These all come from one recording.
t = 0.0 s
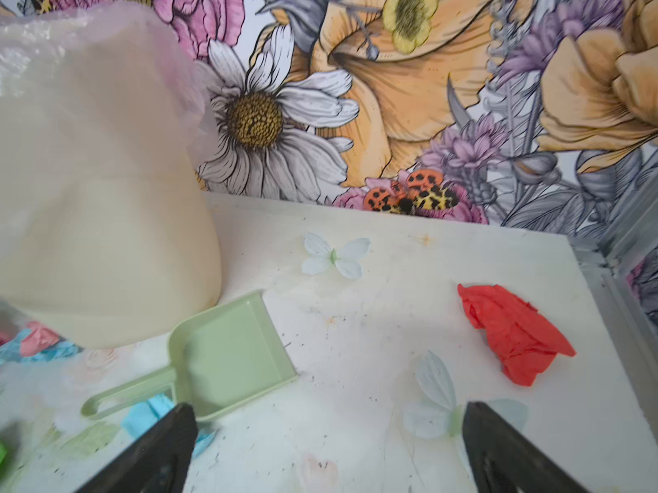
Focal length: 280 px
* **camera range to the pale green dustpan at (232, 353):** 31.4cm
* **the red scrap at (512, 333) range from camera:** 29.2cm
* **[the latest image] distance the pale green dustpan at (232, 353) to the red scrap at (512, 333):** 31.1cm
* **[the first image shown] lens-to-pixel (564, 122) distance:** 35.0cm
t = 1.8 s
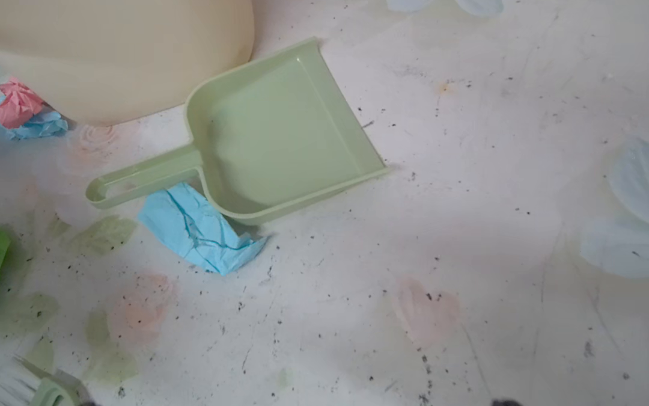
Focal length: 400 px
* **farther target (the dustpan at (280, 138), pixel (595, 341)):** the dustpan at (280, 138)
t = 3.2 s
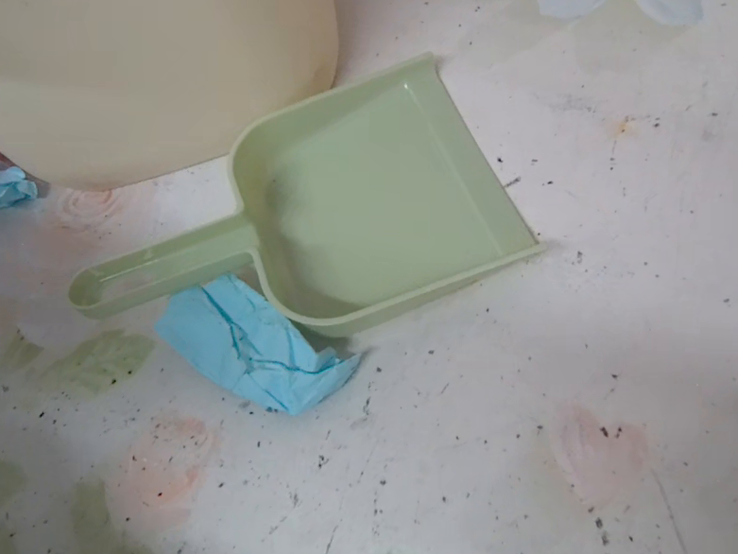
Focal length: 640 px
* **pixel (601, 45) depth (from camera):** 31.5cm
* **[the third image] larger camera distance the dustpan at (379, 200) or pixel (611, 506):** the dustpan at (379, 200)
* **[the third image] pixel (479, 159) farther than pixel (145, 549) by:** 4.1cm
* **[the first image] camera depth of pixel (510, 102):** 35.1cm
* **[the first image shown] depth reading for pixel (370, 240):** 43.2cm
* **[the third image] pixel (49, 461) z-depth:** 29.5cm
